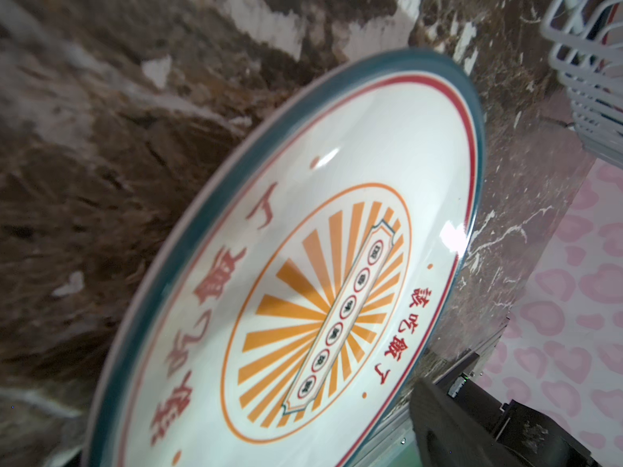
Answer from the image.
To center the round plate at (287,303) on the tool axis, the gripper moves 0 cm left and 2 cm up.
